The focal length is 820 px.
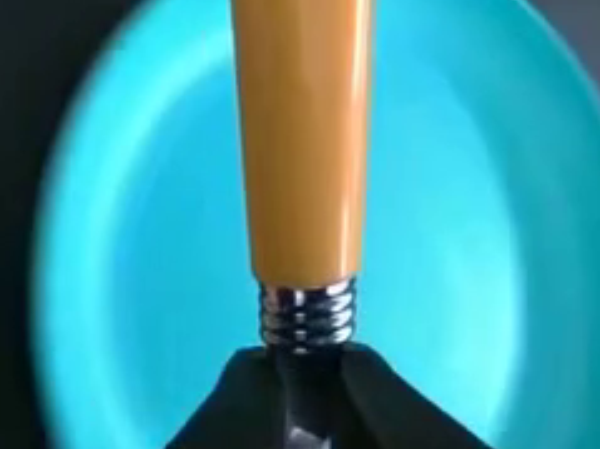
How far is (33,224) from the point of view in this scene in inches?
9.58

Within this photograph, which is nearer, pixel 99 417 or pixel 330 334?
pixel 330 334

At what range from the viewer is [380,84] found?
0.319 meters

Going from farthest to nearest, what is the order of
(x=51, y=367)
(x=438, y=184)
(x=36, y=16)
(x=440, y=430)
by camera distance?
1. (x=438, y=184)
2. (x=36, y=16)
3. (x=51, y=367)
4. (x=440, y=430)

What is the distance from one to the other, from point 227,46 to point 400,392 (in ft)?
0.664

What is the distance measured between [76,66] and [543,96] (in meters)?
0.187

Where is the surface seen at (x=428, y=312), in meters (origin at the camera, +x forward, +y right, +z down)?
(0.319, 0.048, 0.034)

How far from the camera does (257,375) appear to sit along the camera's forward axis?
0.093 meters

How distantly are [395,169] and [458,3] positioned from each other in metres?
0.067

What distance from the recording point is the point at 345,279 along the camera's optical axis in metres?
0.100

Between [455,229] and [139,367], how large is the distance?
0.147 metres

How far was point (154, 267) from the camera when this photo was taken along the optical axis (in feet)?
0.844

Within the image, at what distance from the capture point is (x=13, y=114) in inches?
9.59

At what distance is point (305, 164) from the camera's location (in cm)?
9.3

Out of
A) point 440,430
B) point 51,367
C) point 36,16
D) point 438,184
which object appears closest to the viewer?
point 440,430

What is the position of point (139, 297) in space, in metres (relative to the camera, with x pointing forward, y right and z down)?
(0.252, -0.051, 0.023)

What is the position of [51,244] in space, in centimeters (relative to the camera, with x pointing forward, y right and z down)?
(21.7, -6.8, 0.5)

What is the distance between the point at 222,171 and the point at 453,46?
11.4cm

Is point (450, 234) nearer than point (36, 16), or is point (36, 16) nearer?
point (36, 16)

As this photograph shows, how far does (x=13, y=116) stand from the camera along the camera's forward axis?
243 mm

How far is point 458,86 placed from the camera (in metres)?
0.337
